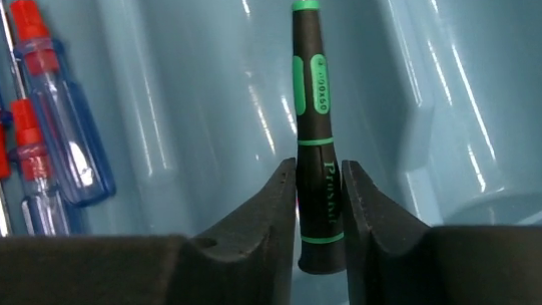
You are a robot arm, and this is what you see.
Question: Moving leftward in the image from the blue-and-red-handled screwdrivers at x=52, y=116, is the gripper heading away from or toward the thin black-handled screwdriver at x=315, y=116?
Answer: Away from

Question: If one person said the blue-and-red-handled screwdrivers at x=52, y=116 is left of the thin black-handled screwdriver at x=315, y=116 and another said the thin black-handled screwdriver at x=315, y=116 is left of the blue-and-red-handled screwdrivers at x=52, y=116, which claim would be right, the second claim or the first claim?
Answer: The first claim

